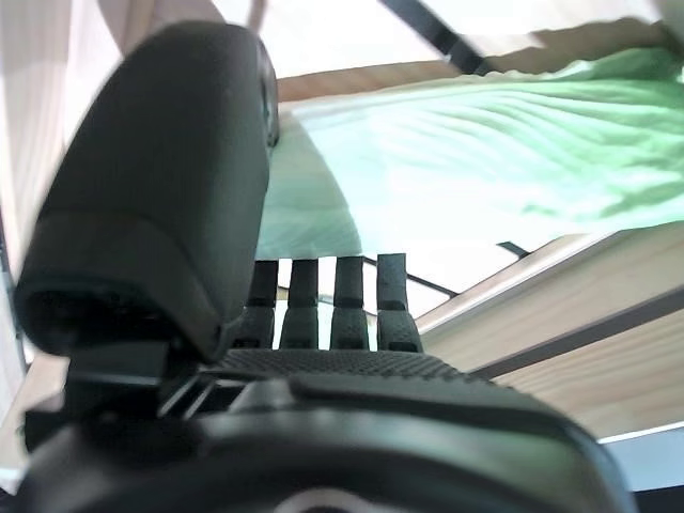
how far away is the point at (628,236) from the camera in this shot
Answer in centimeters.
23.6 centimeters.
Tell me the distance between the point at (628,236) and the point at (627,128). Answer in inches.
5.9 inches.
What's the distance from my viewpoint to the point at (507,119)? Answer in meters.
0.136 meters.
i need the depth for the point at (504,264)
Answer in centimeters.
29.2 centimeters.
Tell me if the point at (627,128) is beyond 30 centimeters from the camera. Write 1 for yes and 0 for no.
0
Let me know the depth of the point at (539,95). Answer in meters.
0.136 meters.
